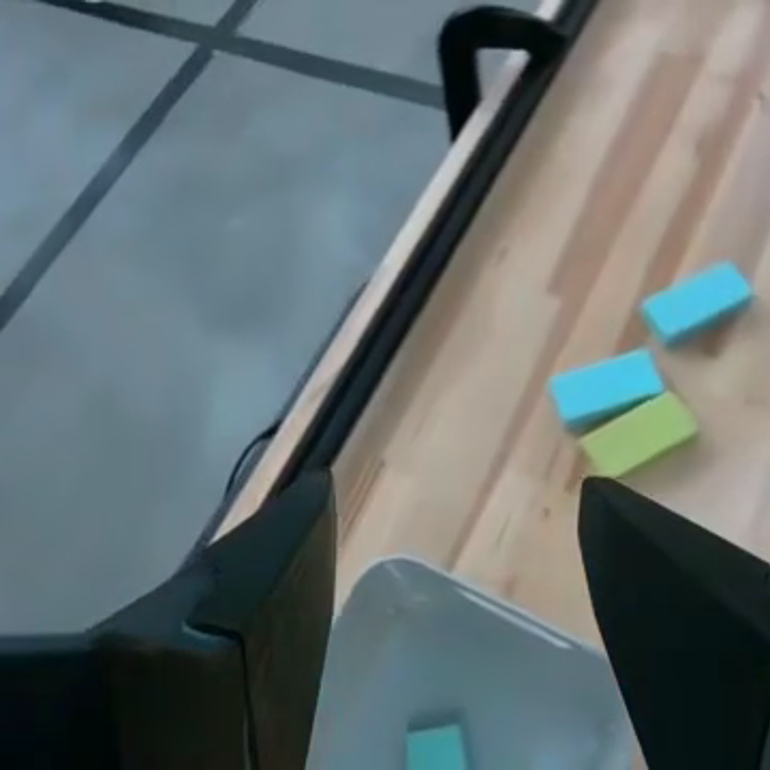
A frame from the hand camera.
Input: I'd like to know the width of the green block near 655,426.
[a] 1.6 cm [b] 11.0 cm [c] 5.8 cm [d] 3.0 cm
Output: d
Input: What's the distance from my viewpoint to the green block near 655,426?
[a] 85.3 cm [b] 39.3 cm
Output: b
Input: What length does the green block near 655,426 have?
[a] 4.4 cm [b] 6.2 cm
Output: b
